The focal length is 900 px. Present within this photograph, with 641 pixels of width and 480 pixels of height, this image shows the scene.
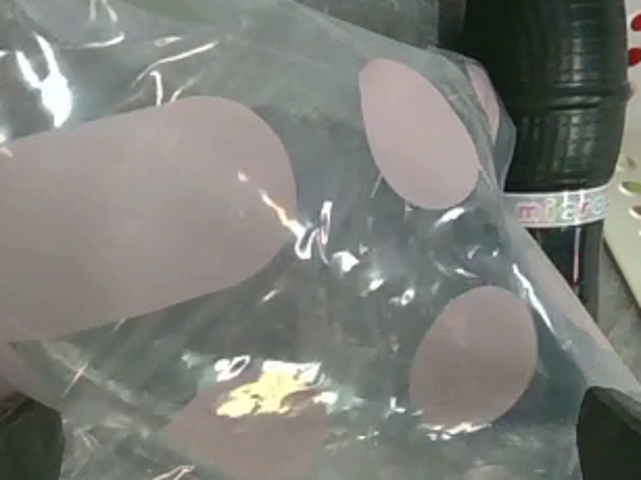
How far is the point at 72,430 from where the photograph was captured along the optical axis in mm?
150

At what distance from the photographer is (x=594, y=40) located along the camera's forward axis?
219mm

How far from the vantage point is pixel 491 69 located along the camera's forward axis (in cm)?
21.7

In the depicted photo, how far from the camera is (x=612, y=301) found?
0.36 m

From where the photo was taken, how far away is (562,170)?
222 mm

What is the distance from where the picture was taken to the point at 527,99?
21.5 centimetres

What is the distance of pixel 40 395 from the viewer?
13.9 cm

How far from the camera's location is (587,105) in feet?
0.72

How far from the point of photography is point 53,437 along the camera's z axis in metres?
0.15

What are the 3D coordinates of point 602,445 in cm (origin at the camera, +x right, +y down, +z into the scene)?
(4.3, 3.1, 13.6)
